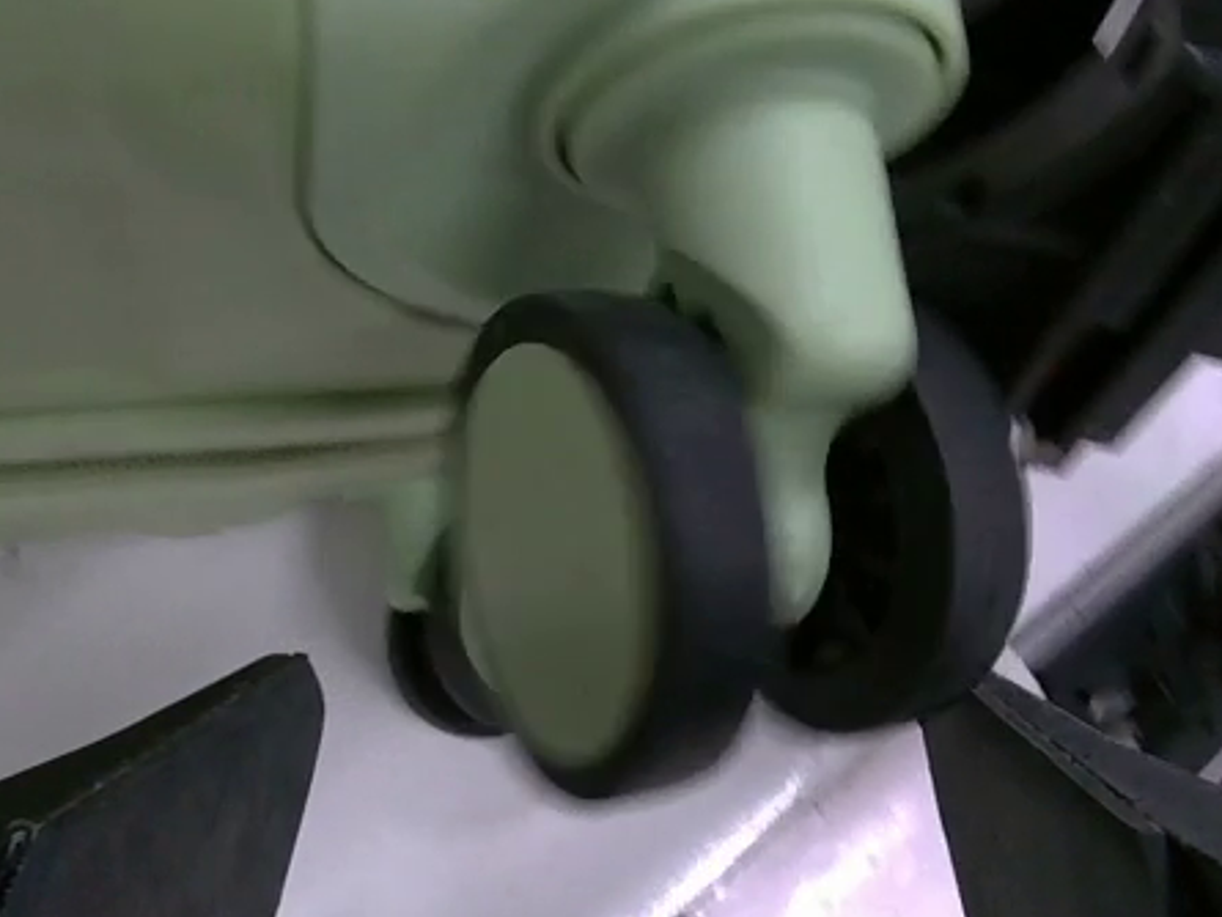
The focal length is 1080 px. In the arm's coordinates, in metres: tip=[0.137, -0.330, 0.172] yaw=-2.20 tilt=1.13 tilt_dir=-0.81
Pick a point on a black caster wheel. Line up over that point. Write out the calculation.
Black caster wheel: at (602, 534)
Where the gripper would land: (440, 734)
Offset right in the picture: about -0.019 m (measured in the arm's xy plane; from this camera angle, the point appears right of the landing spot)
Offset up in the picture: about 0.006 m
Picture right, in the arm's axes = (cos(yaw), sin(yaw)) = (cos(-2.20), sin(-2.20)) = (-0.589, -0.808)
Picture up, in the arm's axes = (-sin(yaw), cos(yaw)) = (0.808, -0.589)
Move = offset right * picture right + offset up * picture up = -0.019 * (-0.589, -0.808) + 0.006 * (0.808, -0.589) = (0.016, 0.012) m
Target = tip + move = (0.137, -0.330) + (0.016, 0.012) = (0.153, -0.318) m
Length of the move = sqrt(0.016^2 + 0.012^2) = 0.02000 m
Lined up already (within 0.02 m)? 0.02000 >= 0.02, so no
